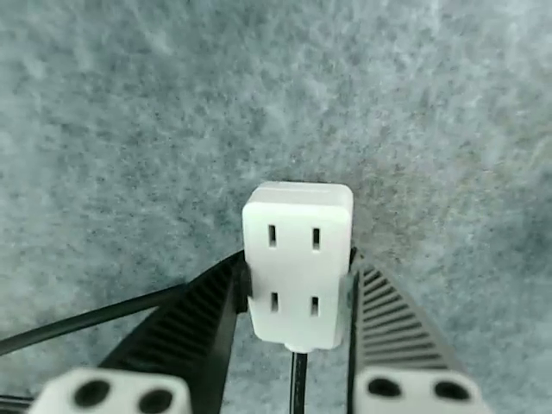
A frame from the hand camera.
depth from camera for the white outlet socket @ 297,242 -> 0.109 meters.
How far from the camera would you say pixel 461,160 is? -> Approximately 0.115 meters.
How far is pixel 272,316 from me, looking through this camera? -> Estimated at 0.125 meters.
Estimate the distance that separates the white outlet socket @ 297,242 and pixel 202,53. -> I'd say 0.055 meters.
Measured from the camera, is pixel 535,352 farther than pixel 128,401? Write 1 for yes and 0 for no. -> 1
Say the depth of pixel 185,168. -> Estimated at 0.113 meters.
